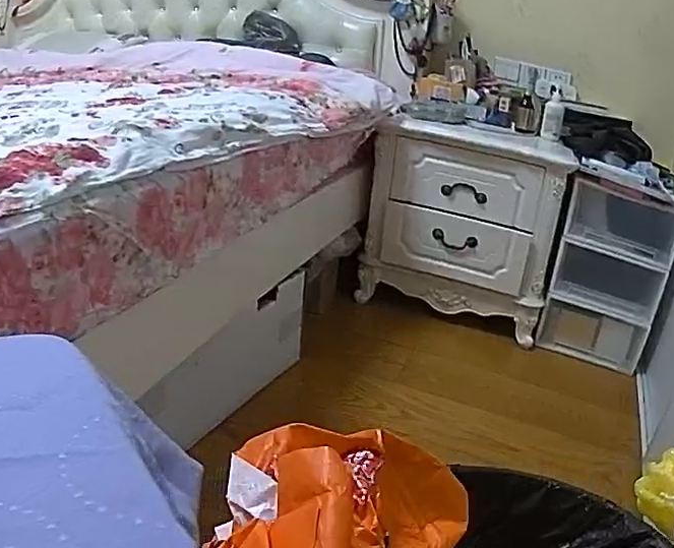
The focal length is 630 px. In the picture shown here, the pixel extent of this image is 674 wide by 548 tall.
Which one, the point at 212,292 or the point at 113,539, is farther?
the point at 212,292

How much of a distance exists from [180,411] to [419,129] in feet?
3.183

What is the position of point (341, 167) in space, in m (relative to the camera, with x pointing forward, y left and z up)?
(1.538, -0.012, 0.267)

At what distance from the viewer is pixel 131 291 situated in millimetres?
865

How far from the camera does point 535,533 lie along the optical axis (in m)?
0.373

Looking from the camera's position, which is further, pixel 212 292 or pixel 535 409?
pixel 535 409

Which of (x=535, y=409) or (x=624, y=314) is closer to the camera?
(x=535, y=409)

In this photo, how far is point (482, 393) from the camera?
1.498m

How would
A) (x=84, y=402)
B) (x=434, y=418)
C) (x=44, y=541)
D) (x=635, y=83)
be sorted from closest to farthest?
(x=44, y=541)
(x=84, y=402)
(x=434, y=418)
(x=635, y=83)

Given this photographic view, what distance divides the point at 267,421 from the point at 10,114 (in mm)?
876

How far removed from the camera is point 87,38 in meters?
2.161

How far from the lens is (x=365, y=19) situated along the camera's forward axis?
1964 mm

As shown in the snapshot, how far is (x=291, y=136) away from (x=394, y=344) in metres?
0.690

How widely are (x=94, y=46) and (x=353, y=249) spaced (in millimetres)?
1234

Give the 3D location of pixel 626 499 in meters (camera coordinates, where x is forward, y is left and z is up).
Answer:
(1.181, -0.637, -0.449)

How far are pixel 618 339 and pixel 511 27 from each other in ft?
3.370

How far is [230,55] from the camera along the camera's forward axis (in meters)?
1.704

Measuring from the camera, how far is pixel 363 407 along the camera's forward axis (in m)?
1.394

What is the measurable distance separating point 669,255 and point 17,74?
2119 millimetres

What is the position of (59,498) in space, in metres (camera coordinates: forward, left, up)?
(0.217, 0.110, -0.085)

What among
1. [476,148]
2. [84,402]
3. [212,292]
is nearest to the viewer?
[84,402]

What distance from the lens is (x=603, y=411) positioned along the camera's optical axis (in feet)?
4.910

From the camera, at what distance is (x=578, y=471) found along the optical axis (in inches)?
49.74
